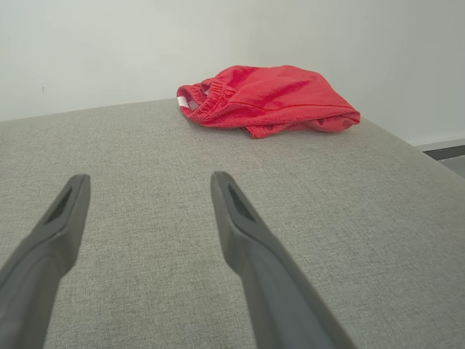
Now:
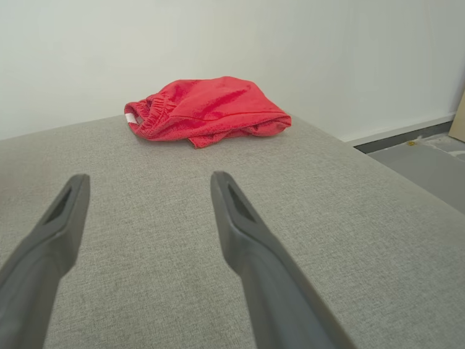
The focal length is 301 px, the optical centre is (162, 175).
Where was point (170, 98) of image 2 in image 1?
[228, 83]
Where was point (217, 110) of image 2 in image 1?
[279, 100]
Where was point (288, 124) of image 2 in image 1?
[356, 121]
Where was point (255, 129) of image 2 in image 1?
[319, 123]
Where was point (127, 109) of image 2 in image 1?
[180, 92]
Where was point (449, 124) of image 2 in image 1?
out of view
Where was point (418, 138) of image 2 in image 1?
out of view
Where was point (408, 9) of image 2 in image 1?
out of view
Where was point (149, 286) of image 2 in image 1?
[205, 276]
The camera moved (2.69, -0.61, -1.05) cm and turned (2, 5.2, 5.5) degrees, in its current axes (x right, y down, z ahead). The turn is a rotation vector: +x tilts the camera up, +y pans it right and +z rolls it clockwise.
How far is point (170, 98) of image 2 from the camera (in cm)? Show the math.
Match in image 1: (228, 83)
Lens distortion: small
Corrected for the turn = (228, 83) rotated by (-2, -5.2, -5.5) degrees = (191, 91)
Shift in x = 191 − 170 = 21 px
Pixels from centre = 191 − 162 = 29 px
Depth = (focal length × move right − pixels from centre × move ahead) ÷ shift = (301 × 2.69 − 29 × (-1.05)) ÷ 21 = (809.69 − (-30.45)) ÷ 21 = 840.14 ÷ 21 = 40.0 cm
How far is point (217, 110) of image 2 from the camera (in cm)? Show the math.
Match in image 1: (279, 100)
Lens distortion: small
Corrected for the turn = (279, 100) rotated by (-2, -5.2, -5.5) degrees = (241, 104)
Shift in x = 241 − 217 = 24 px
Pixels from centre = 241 − 162 = 79 px
Depth = (focal length × move right − pixels from centre × move ahead) ÷ shift = (301 × 2.69 − 79 × (-1.05)) ÷ 24 = (809.69 − (-82.95)) ÷ 24 = 892.64 ÷ 24 = 37.2 cm
